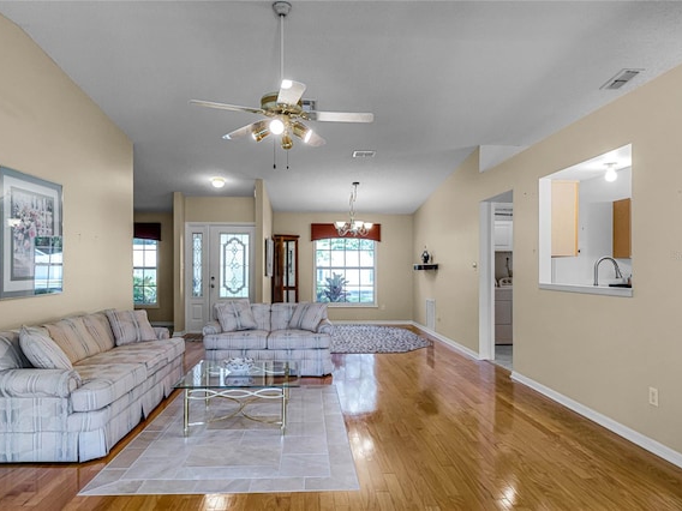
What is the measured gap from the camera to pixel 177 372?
4.54m

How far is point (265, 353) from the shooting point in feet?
16.6

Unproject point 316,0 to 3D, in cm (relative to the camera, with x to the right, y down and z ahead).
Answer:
(-17, -174, 300)

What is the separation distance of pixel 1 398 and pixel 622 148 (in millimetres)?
4673

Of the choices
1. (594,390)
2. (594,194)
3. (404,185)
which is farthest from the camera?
(404,185)

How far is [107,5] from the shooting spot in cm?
309

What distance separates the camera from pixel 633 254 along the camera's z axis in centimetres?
332

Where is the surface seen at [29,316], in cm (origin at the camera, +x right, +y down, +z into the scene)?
(-254, 49, 353)

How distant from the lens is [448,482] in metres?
2.58

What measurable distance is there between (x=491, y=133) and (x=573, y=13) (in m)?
2.36

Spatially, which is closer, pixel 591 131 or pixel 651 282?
pixel 651 282

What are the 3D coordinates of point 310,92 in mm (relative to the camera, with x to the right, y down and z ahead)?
(-302, -1588, 4298)

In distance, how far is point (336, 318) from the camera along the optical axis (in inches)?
383

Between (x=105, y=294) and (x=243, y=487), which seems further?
(x=105, y=294)

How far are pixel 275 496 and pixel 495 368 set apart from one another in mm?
3852

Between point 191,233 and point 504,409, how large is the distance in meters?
6.30

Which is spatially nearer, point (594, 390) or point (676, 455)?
point (676, 455)

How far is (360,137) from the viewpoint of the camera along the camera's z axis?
5.59 metres

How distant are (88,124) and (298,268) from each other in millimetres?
5644

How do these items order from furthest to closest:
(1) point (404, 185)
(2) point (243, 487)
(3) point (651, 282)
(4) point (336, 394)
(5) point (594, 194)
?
(1) point (404, 185), (5) point (594, 194), (4) point (336, 394), (3) point (651, 282), (2) point (243, 487)

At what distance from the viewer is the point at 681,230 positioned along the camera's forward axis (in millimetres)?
2894

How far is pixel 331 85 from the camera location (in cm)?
418

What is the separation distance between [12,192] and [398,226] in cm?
762
